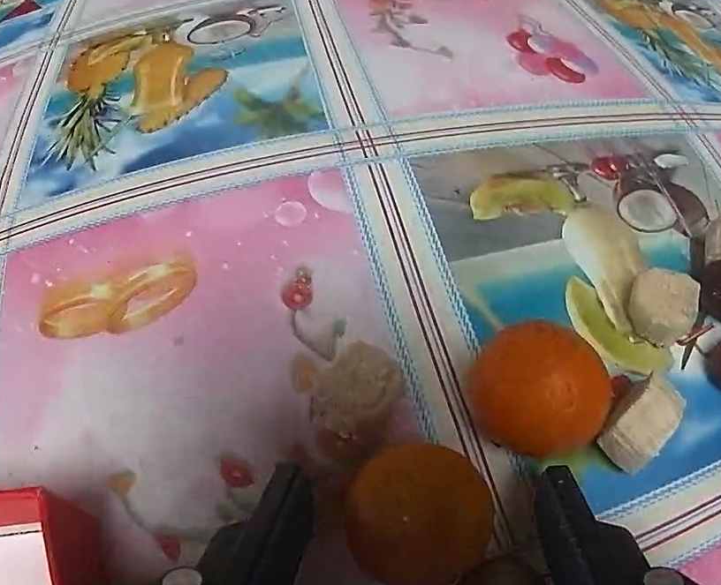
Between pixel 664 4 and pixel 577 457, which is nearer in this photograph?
pixel 577 457

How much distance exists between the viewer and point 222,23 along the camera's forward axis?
24.4cm

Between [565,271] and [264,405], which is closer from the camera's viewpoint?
[264,405]

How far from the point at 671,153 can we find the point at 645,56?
0.083 m

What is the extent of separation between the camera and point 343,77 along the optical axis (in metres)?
0.214

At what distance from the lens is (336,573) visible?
0.376 feet

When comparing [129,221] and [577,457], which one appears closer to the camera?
[577,457]

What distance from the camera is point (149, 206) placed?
17.5 centimetres

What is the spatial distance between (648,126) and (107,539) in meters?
0.244

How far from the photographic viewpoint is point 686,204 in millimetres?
178

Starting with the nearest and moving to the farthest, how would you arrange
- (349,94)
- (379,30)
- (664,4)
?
(349,94) < (379,30) < (664,4)

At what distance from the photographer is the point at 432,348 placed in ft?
0.479

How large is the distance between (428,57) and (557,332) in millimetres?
155

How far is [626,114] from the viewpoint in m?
0.206

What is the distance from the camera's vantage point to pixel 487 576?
0.319 ft

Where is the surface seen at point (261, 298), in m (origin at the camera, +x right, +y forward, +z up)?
(-0.029, 0.155, -0.002)

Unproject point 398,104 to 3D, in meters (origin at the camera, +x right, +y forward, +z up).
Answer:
(0.014, 0.203, 0.073)

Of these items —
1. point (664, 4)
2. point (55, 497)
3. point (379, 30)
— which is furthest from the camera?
point (664, 4)

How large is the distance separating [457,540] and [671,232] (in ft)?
0.447

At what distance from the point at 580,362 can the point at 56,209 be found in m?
0.179

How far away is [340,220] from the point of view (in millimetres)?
170

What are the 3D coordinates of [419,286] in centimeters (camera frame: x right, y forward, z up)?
(1.7, 15.7, 0.2)

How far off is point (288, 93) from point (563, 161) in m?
0.109
